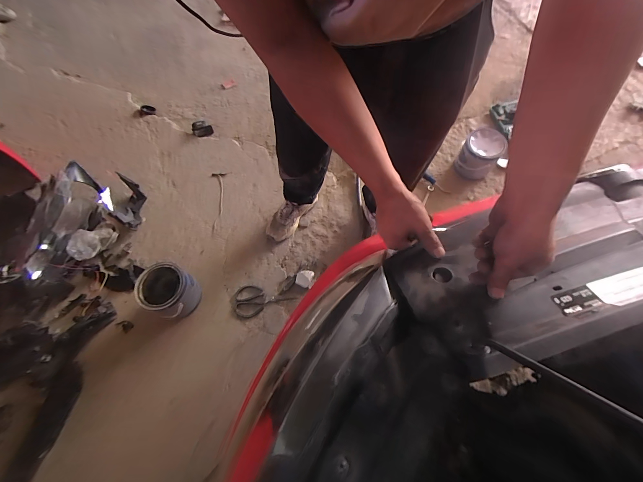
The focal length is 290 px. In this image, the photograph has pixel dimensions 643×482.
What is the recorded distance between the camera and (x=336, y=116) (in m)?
0.37

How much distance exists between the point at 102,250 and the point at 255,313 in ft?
2.02

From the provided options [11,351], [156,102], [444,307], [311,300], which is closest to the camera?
[444,307]

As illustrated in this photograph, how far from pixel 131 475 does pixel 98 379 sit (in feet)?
0.99

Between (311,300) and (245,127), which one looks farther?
(245,127)

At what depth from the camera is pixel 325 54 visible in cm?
33.9

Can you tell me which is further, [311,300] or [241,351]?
[241,351]

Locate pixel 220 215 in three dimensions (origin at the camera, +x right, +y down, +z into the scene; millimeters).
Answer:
(-425, -108, 1233)

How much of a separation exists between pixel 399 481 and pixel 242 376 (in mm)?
827

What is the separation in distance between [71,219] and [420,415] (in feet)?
4.44

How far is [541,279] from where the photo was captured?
0.38 meters

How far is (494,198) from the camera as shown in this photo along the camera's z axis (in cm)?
130.3

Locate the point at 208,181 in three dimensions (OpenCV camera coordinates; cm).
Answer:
(-50.3, -26.7, 129.9)

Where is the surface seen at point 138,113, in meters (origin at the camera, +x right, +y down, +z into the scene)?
(-0.910, -0.637, 1.459)

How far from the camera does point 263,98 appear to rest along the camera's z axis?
1508 mm

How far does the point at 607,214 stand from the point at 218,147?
1.39m

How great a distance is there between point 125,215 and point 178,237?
0.21 m

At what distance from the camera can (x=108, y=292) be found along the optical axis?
1.05m

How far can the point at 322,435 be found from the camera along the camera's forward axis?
291 mm

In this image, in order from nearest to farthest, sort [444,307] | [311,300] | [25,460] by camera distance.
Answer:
[444,307] → [311,300] → [25,460]

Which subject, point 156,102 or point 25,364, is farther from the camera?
point 156,102

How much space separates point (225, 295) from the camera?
3.526 feet

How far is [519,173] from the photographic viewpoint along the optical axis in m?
0.30
